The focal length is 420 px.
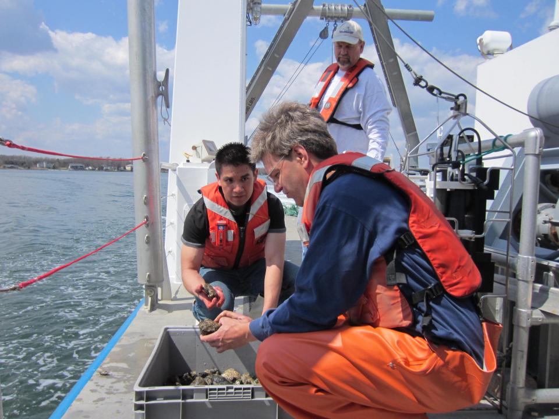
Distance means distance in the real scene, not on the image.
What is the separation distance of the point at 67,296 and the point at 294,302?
5.53 metres

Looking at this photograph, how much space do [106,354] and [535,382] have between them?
7.36 ft

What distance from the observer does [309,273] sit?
1.33 meters

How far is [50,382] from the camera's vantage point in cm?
312

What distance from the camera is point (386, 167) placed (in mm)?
1323

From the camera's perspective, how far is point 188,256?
2385 mm

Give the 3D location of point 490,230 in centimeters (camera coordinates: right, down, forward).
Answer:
(129, 13, 258)

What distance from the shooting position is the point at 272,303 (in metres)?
2.24

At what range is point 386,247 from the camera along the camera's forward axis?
124 centimetres

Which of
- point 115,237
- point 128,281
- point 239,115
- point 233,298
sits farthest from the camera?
point 115,237

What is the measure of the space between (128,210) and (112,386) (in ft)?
54.2

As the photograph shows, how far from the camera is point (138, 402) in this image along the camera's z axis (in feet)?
4.97

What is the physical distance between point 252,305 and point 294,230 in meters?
4.79

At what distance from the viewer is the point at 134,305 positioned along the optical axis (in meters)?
5.48

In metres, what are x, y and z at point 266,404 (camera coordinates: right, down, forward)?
(-0.05, 0.76, 1.63)

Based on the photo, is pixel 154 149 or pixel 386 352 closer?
pixel 386 352

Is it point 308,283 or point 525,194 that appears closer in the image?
point 308,283

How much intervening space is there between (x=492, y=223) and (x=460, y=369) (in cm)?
157

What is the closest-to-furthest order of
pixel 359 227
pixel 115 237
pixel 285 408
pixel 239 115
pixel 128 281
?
pixel 359 227 < pixel 285 408 < pixel 239 115 < pixel 128 281 < pixel 115 237

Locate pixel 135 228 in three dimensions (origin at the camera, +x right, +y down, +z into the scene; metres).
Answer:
(-1.11, 0.15, 3.27)

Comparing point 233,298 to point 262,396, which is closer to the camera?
point 262,396

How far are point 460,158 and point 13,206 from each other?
19.8 meters

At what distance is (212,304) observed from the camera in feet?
7.14
